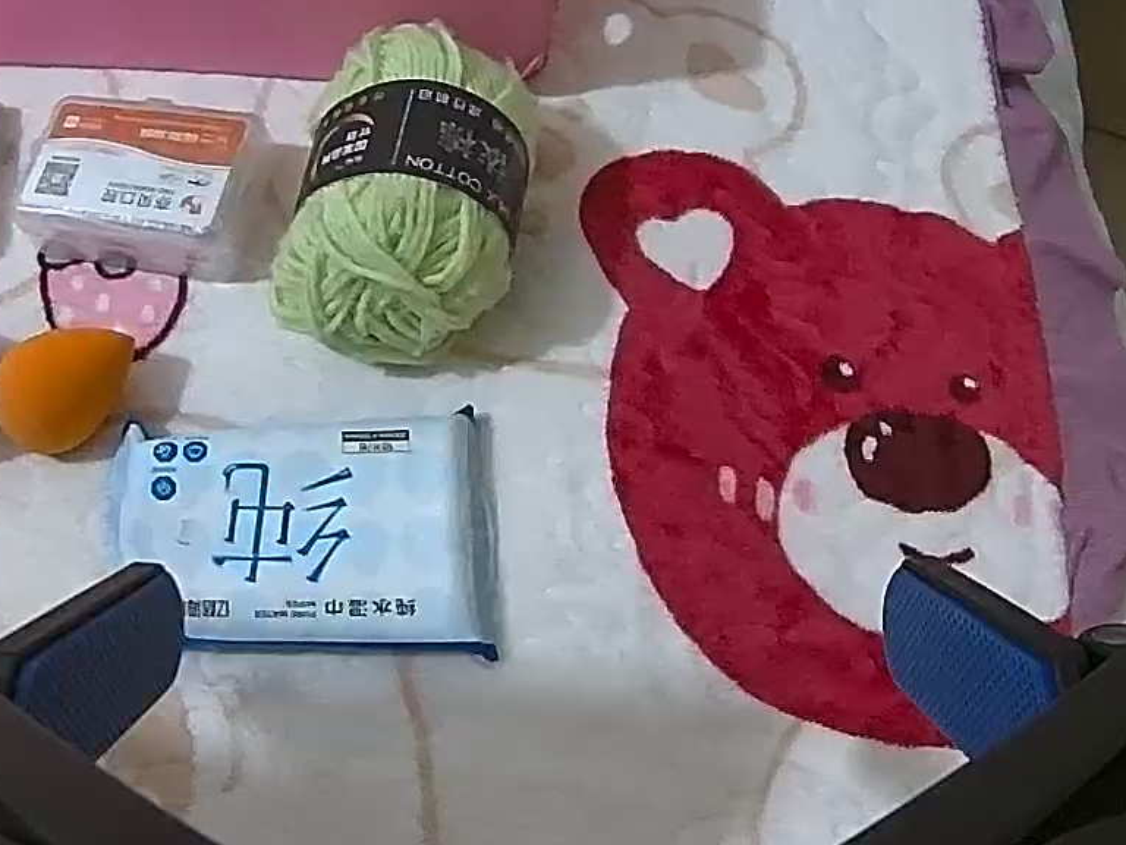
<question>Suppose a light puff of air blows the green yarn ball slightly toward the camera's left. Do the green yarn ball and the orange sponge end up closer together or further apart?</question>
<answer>closer together</answer>
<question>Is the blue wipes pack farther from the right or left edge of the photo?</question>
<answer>right</answer>
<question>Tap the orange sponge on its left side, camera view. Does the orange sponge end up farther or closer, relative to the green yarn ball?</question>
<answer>closer</answer>
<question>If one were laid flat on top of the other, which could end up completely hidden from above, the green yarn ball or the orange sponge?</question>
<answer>the orange sponge</answer>
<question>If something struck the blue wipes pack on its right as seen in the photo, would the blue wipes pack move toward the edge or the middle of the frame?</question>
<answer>the edge</answer>
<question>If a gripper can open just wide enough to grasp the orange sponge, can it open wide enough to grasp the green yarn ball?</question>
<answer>no</answer>
